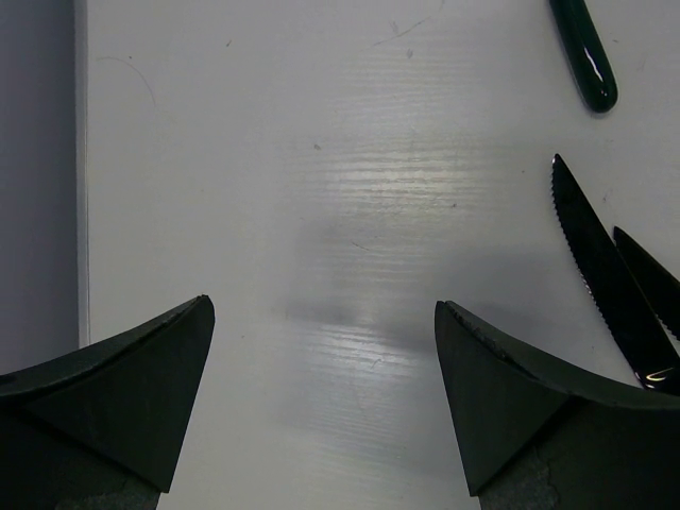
(1) the depth at the spot at (187, 312)?
Solution: 12.8 centimeters
(2) I'd like the distance from the camera to the spot at (181, 272).
Solution: 24.5 centimeters
(3) Between the spot at (516, 369) and the spot at (479, 339), what's the distance?
Solution: 1.9 centimeters
(4) Check which of the spot at (233, 124) and the spot at (516, 369) is farther from the camera.
Solution: the spot at (233, 124)
(5) depth of the spot at (369, 390)
Solution: 22.1 centimeters
(6) The spot at (160, 85) is it farther from camera than the spot at (479, 339)? Return a boolean.
Solution: true
